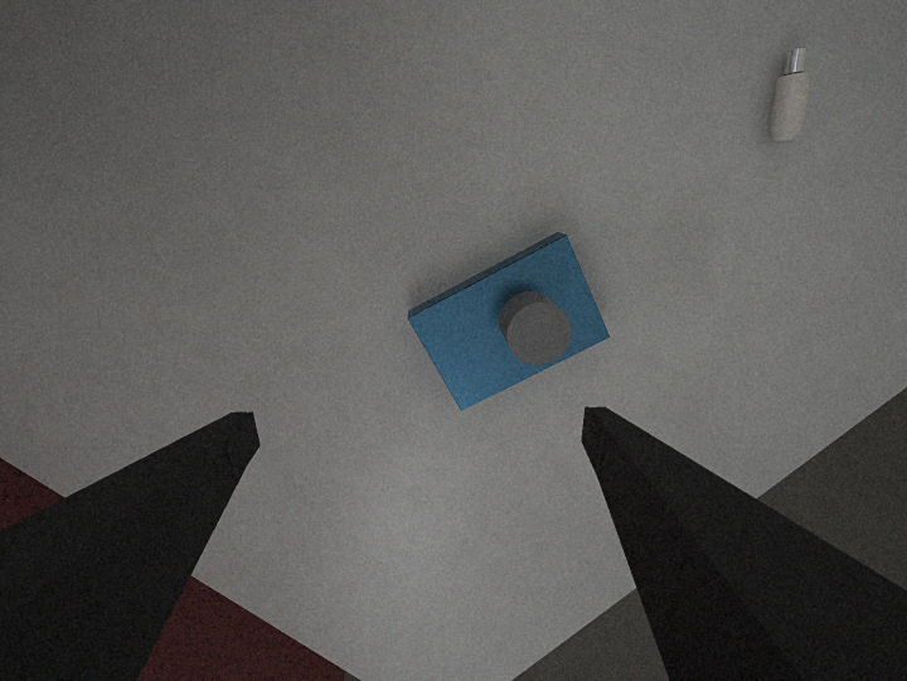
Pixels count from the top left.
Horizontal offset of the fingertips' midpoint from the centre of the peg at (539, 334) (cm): 6.5
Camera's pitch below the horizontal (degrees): 72
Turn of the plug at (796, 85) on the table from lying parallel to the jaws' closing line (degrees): 87
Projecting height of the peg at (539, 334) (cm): 3.0
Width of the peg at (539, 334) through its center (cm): 3.6
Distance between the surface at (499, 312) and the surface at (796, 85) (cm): 20.6
